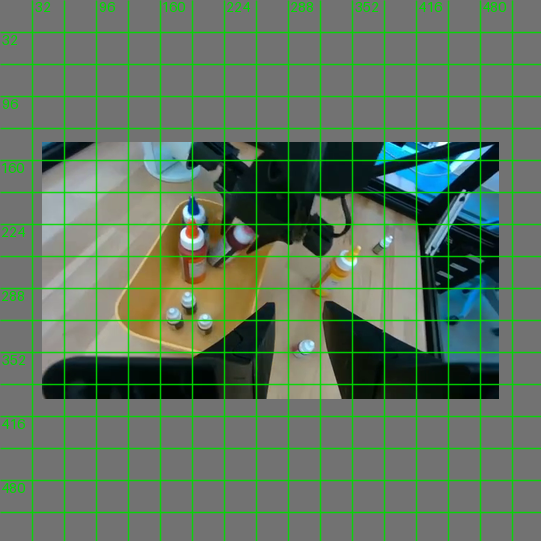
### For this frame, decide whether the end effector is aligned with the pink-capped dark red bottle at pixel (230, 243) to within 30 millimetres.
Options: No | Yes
No

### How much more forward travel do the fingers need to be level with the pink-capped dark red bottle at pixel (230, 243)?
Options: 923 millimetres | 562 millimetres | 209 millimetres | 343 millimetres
209 millimetres

